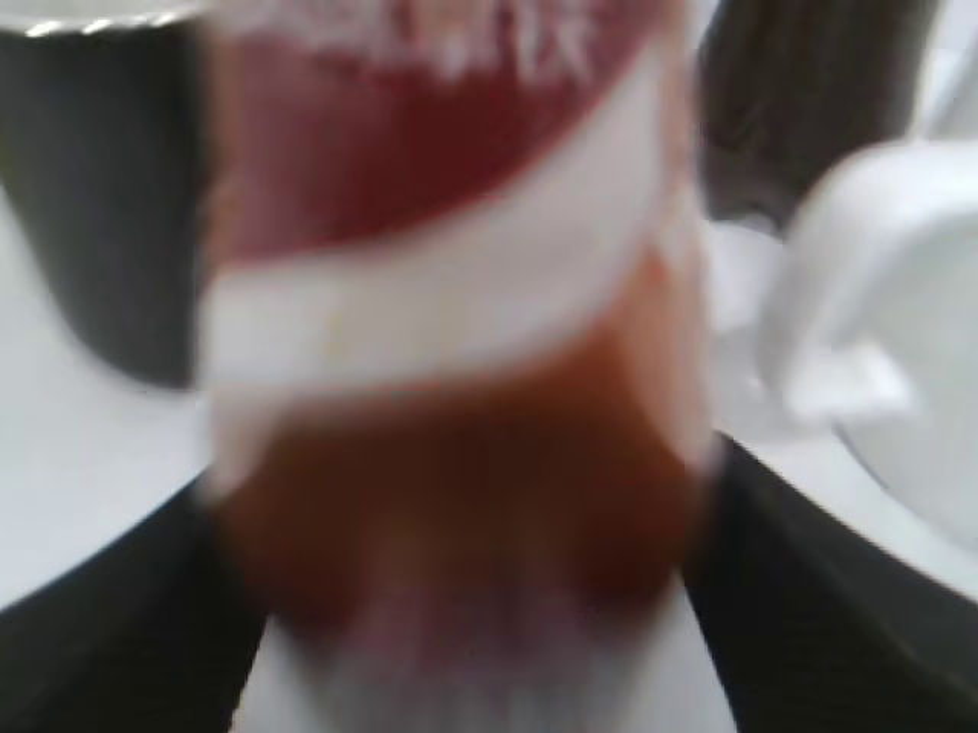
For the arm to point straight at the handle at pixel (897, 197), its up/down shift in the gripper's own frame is 45 mm up.
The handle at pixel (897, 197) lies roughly 79 mm from the fingertips.
